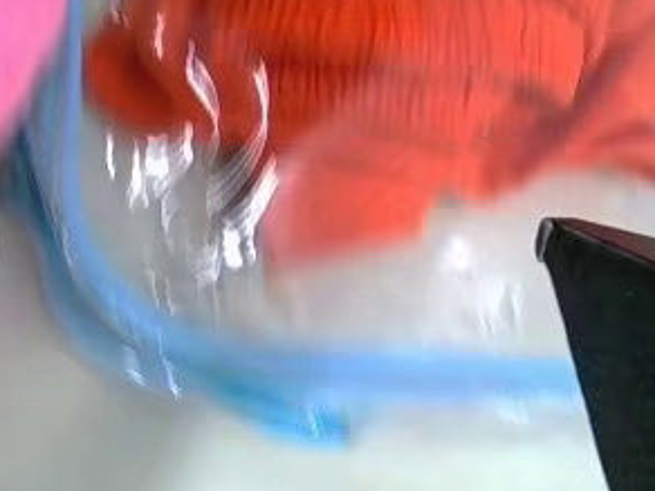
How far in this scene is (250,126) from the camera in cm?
19.6

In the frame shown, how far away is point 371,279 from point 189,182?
4.8 centimetres

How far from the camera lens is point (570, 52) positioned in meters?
0.22

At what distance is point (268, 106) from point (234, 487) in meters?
0.09

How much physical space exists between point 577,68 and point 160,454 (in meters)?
0.13

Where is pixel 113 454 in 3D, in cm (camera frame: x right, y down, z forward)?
(-4.6, 4.5, 19.0)

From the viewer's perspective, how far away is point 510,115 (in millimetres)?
214

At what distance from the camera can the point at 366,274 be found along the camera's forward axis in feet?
0.69

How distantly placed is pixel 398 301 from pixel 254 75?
63 mm

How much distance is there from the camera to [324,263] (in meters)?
0.20

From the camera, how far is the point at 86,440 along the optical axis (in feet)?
0.62

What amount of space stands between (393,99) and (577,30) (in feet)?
0.18

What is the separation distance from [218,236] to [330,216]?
26 mm

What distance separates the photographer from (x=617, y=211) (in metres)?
0.24

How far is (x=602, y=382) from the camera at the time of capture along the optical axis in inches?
3.82

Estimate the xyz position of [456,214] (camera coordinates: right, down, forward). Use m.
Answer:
(0.030, -0.008, 0.216)

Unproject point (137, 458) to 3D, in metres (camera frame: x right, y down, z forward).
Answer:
(-0.041, 0.046, 0.192)

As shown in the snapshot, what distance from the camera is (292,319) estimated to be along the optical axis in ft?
0.67
